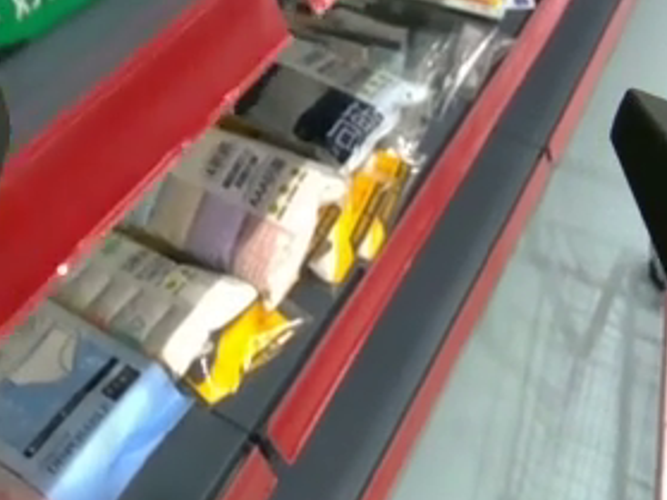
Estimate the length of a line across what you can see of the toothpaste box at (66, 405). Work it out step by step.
Real size: about 11.5 cm
Opposite edges: (16, 472), (116, 340)
Size in pixels = sqrt((116 - 16)^2 + (472 - 340)^2) = 166 px
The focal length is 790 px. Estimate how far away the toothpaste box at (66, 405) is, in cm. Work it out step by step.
Depth = focal length * real size / size in pixels = 790 * 11.5 / 166 = 54.7 cm
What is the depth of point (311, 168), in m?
0.685
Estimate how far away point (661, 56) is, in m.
1.707
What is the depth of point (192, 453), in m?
0.594
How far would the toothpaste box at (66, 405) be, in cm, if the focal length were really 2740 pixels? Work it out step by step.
Depth = focal length * real size / size in pixels = 2740 * 11.5 / 166 = 189.8 cm
